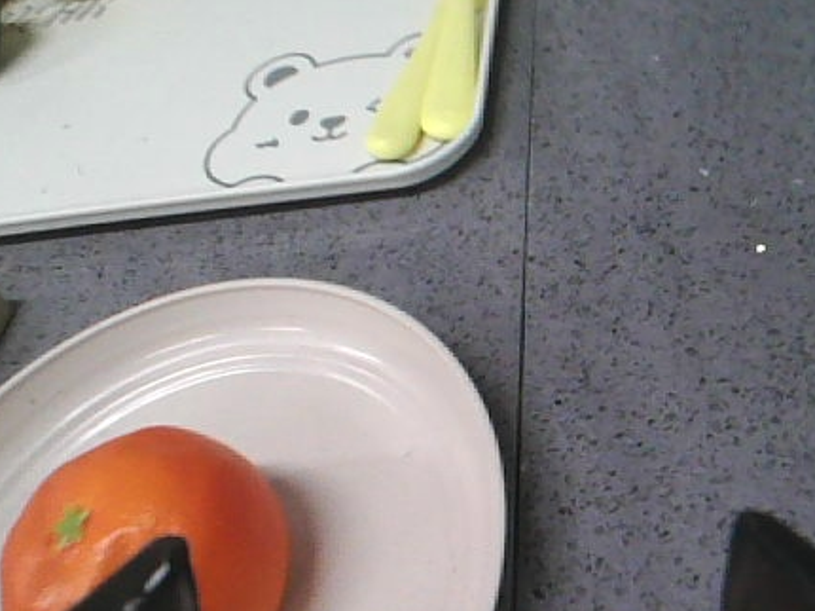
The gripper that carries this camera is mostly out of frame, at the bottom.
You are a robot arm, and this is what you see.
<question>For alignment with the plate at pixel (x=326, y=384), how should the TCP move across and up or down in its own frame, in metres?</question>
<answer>left 0.045 m, then down 0.050 m</answer>
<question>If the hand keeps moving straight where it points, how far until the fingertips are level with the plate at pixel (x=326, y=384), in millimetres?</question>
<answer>182 mm</answer>
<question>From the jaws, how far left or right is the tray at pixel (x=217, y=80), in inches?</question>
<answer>left 4.7 in</answer>
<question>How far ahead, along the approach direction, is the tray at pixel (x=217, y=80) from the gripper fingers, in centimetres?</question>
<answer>36.5 cm</answer>
